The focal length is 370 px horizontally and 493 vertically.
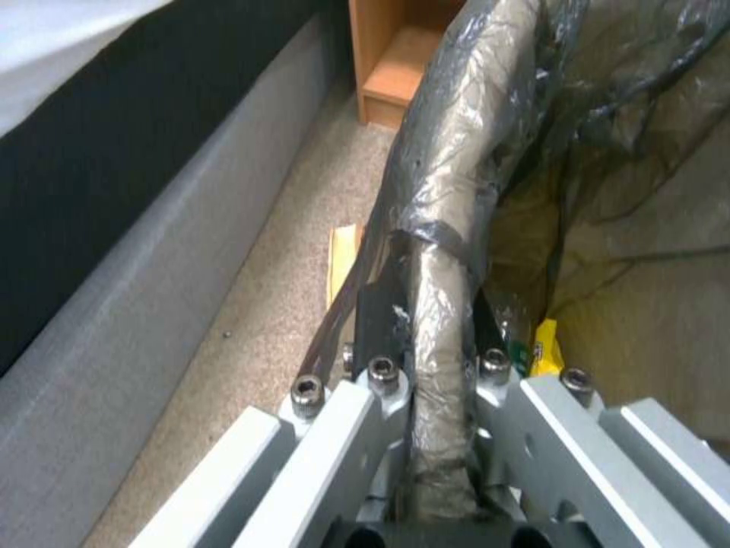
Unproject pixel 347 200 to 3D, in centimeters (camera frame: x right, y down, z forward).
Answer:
(-3.1, -10.9, 69.0)

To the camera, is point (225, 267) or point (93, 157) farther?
point (225, 267)

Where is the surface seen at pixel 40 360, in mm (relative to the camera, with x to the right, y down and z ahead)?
(-315, 59, 359)

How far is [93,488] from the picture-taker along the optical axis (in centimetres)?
44.8

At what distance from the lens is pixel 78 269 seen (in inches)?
14.61

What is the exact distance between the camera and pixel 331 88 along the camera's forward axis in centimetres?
83.6

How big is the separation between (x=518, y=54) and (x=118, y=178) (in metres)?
0.41

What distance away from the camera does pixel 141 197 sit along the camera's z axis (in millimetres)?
416

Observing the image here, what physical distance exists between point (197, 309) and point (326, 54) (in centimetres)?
47.3

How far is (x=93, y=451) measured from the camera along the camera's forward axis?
17.05 inches

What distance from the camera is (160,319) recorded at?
48.0 centimetres

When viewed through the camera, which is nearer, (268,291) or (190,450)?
(190,450)

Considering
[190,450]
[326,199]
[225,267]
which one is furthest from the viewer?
[326,199]

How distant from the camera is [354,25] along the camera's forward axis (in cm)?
65.3

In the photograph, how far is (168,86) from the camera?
41.1 cm

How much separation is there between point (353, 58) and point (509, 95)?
850mm

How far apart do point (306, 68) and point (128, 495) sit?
593 millimetres
